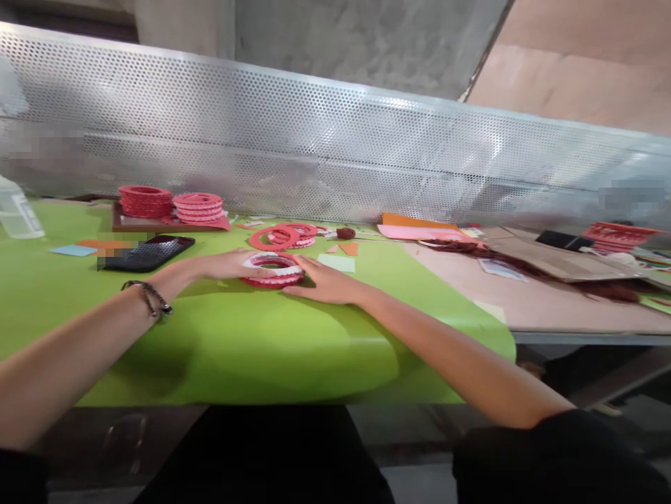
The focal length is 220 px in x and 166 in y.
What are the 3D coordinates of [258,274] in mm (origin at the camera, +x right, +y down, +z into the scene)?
(-108, 41, 295)

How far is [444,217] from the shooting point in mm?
989

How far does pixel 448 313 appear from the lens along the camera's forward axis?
1.186 ft

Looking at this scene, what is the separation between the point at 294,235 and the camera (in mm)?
508

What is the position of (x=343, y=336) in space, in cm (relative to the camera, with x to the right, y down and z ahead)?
(0.7, 13.0, 26.4)

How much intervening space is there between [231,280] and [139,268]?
0.145m

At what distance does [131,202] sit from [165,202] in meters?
0.071

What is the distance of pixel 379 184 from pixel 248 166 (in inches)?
23.73

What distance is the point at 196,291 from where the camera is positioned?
27.6cm

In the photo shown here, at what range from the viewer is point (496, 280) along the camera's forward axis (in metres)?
0.530

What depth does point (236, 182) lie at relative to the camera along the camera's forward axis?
1.034m

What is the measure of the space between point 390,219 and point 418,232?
0.132 m

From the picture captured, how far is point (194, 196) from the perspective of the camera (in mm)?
546

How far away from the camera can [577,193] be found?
1.058 metres

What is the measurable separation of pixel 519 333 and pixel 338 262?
301mm

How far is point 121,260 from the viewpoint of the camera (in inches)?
11.65

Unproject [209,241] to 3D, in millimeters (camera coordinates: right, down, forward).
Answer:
(-288, -31, 470)
